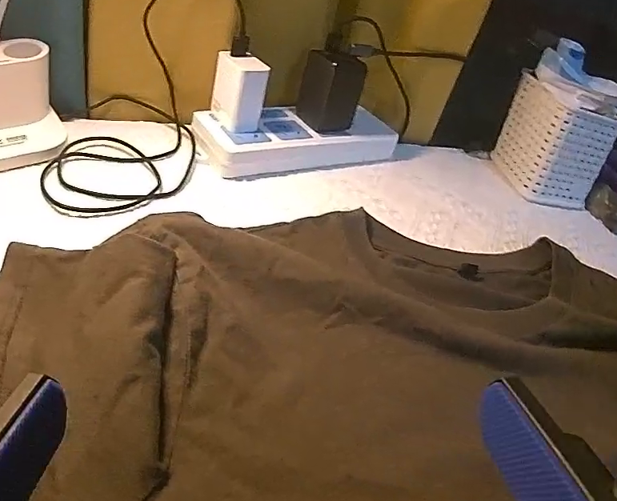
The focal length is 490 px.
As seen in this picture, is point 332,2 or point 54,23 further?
point 332,2

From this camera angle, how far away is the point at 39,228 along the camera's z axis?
284 mm

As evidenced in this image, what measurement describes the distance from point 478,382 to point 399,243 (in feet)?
0.420

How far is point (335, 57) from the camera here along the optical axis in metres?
0.395

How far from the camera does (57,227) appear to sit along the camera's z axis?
289mm

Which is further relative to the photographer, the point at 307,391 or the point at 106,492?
the point at 307,391

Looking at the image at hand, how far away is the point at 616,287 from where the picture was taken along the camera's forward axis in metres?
0.375

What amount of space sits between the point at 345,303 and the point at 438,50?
0.288m

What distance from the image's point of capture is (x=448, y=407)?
25.6 cm

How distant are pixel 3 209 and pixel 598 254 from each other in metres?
0.525

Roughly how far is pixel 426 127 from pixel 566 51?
17.5cm

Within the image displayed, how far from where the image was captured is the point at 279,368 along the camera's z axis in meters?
0.249

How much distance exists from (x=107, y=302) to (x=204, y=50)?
24.6 centimetres

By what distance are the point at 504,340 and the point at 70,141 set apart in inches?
14.28

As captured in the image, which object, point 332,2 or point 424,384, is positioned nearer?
point 424,384

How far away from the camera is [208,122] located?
15.60 inches

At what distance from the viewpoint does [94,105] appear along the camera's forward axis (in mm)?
406

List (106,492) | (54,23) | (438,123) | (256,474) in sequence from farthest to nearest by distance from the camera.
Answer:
(438,123)
(54,23)
(256,474)
(106,492)

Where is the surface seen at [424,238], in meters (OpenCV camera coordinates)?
(0.093, -0.010, 0.387)

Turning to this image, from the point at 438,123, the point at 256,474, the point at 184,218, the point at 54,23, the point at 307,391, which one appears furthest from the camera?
the point at 438,123

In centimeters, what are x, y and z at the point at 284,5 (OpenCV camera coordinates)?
(-1.8, -21.0, 38.4)

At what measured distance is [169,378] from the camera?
22.1cm

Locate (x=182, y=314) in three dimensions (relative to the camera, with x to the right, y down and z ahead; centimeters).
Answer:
(-6.4, 3.3, 24.3)
